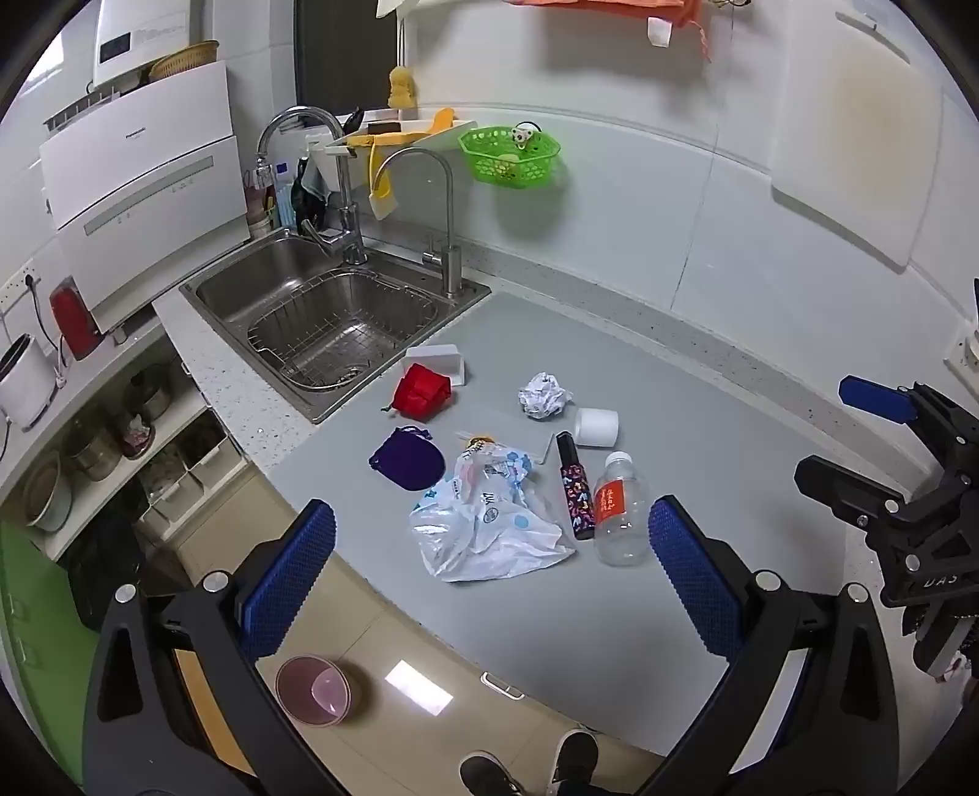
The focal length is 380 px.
Q: the white roll seen at x=596, y=427 how wide
In m, please.
A: Approx. 0.051 metres.
